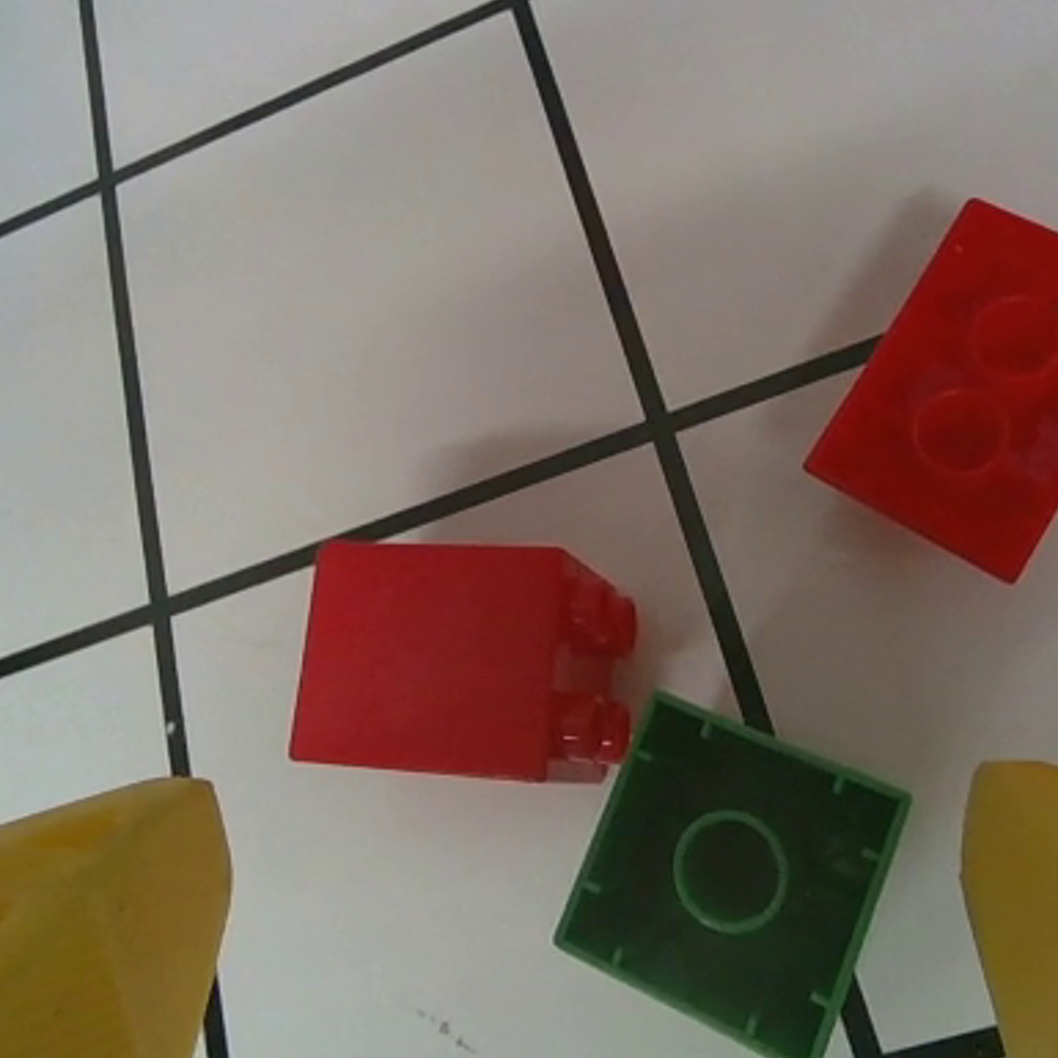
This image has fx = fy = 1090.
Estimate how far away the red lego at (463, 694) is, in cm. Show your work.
Real span: about 3.2 cm
Endpoints: (456, 777), (476, 544)
Span in the image = sqrt((476 - 456)^2 + (777 - 544)^2) = 234 px
Depth = focal length * real span / span in the image = 1090 * 3.2 / 234 = 14.9 cm
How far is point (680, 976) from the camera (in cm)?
12.1
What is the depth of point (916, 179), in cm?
18.6
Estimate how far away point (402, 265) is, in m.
0.211
